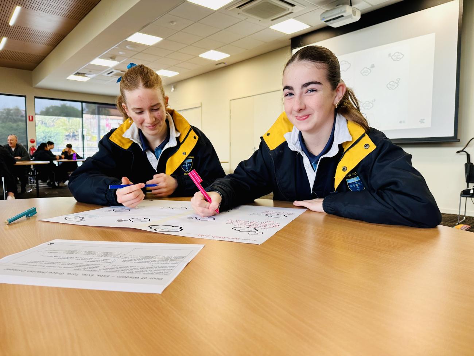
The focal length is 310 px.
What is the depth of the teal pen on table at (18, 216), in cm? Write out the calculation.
Endpoints: (5, 224), (36, 210)
Physical size: about 10.0 cm
Size in pixels = sqrt((36 - 5)^2 + (224 - 210)^2) = 34 px
Depth = focal length * physical size / size in pixels = 310 * 10.0 / 34 = 91.2 cm
